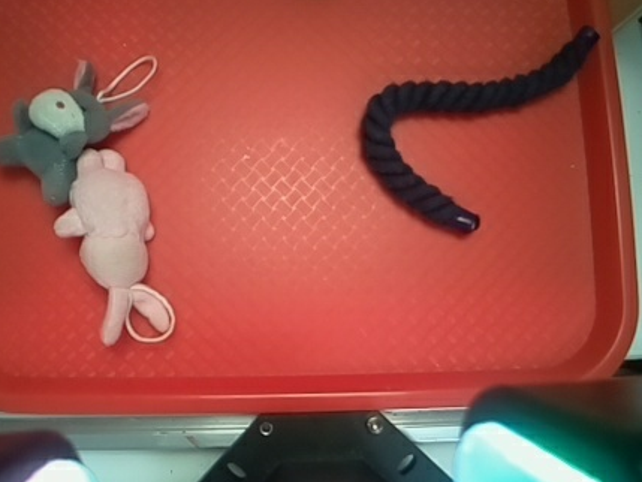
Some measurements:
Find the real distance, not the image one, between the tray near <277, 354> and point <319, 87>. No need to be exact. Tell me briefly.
16cm
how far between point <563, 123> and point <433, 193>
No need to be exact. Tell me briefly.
10cm
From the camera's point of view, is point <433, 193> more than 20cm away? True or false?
true
